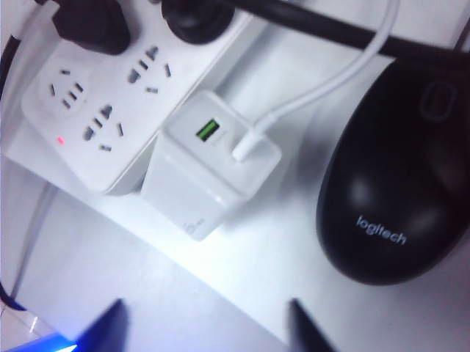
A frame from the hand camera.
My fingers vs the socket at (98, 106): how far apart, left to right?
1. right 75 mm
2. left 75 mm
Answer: 2. left 75 mm
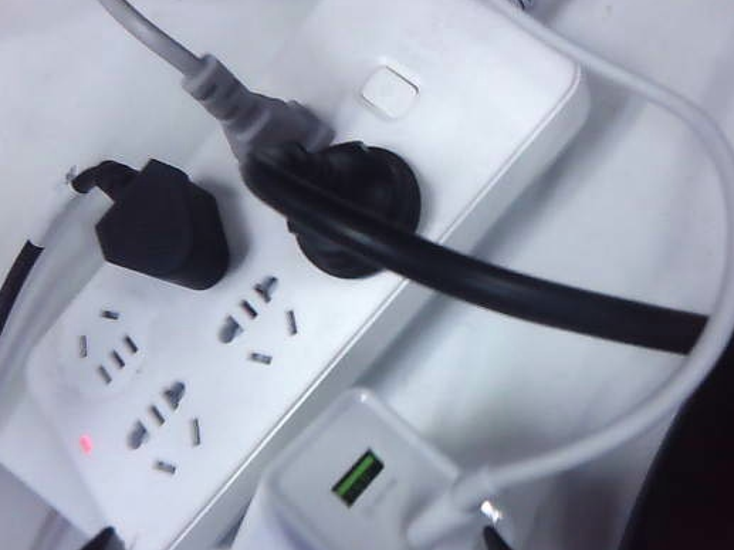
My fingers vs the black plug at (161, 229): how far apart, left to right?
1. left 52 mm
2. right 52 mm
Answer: 1. left 52 mm
